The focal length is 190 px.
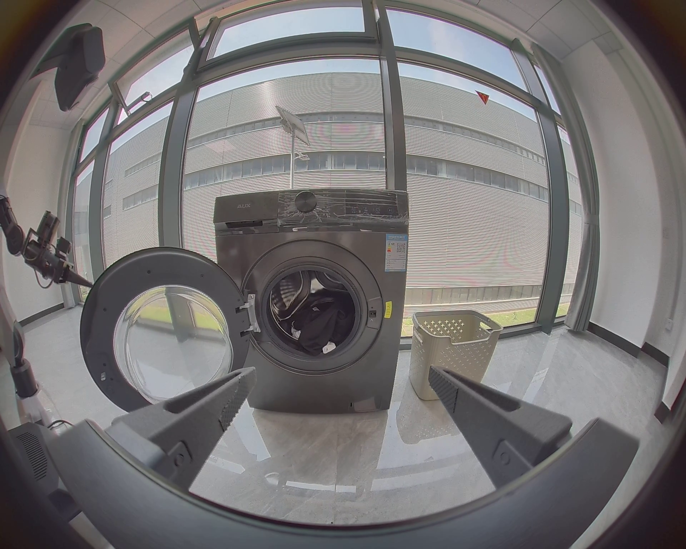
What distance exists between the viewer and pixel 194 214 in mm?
1052

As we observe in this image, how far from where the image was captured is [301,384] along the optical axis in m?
0.606

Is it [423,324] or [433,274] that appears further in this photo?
[433,274]

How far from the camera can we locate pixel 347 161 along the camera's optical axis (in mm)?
985

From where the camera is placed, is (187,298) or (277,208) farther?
(277,208)

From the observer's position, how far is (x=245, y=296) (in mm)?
541

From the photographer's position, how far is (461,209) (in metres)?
0.982

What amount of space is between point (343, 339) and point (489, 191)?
4.182ft

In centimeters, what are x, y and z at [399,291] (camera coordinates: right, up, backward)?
(17.5, -5.4, -55.0)

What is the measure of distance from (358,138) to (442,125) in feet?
1.792

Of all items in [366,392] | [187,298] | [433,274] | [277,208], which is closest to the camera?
[187,298]

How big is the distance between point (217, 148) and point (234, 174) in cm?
27.4

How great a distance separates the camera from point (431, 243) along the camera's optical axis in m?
1.018

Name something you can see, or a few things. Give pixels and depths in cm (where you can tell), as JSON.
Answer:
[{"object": "machine", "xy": [314, 286]}, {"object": "basket", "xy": [453, 346], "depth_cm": 62.3}]

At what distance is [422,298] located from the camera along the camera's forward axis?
109.3 cm

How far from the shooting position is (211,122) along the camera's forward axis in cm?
93.1

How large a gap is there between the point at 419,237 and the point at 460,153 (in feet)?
2.021

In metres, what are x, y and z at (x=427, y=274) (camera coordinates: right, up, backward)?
(0.513, -0.002, -1.054)
